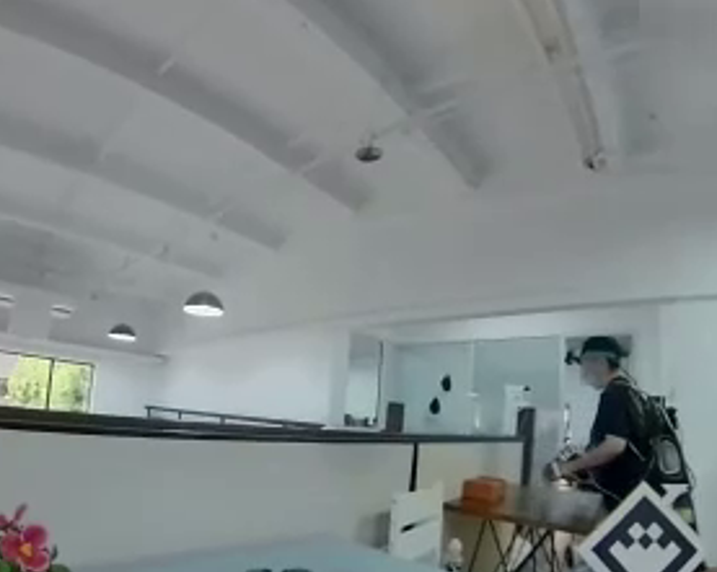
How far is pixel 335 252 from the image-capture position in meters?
5.290

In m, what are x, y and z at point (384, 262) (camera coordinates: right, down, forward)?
(0.312, -0.283, 4.827)

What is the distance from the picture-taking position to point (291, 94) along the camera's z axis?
3310 mm

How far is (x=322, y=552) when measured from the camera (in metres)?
0.721

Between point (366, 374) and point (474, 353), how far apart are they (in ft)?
5.208

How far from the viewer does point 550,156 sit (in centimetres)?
379.5

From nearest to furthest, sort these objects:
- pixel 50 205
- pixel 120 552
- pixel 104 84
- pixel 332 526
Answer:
pixel 120 552
pixel 332 526
pixel 104 84
pixel 50 205

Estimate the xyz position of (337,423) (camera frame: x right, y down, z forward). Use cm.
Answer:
(-22.4, 171.2, 469.0)

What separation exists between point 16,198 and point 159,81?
106.39 inches

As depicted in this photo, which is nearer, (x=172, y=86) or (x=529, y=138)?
(x=172, y=86)

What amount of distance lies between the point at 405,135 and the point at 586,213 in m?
1.811

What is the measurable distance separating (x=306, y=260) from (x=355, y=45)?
10.506ft

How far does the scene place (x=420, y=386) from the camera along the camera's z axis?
18.976 ft

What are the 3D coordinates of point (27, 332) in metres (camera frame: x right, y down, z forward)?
(-4.587, 0.439, 4.211)

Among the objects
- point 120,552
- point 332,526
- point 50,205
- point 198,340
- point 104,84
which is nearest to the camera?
point 120,552

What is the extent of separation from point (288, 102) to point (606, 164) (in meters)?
2.888

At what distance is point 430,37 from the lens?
2727mm

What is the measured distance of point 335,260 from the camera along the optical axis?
5.248 meters

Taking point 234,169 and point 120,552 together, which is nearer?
point 120,552

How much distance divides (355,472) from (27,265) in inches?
238.79

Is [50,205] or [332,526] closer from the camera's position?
[332,526]

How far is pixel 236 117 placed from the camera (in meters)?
3.483

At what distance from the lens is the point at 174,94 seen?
3.000 m
